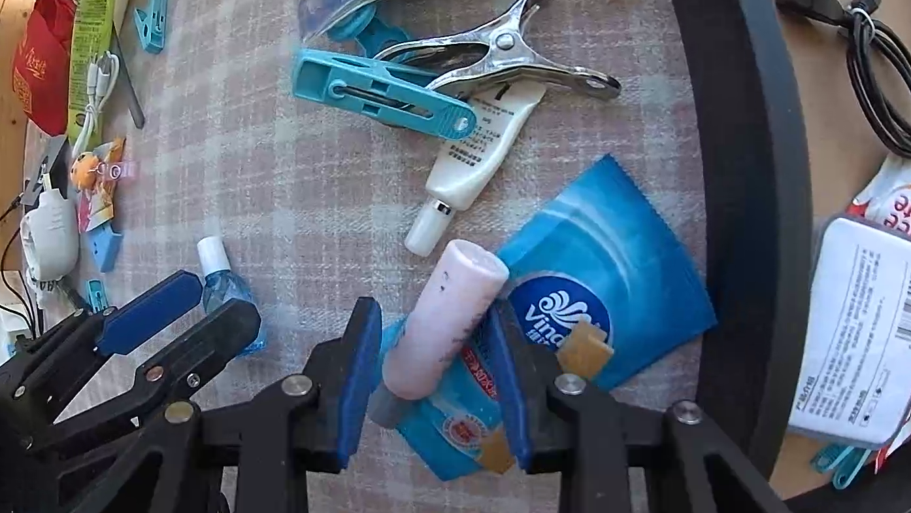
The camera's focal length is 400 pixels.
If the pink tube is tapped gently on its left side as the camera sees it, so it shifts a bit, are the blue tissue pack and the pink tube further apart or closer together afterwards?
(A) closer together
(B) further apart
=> A
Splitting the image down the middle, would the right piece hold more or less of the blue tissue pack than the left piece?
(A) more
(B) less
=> A
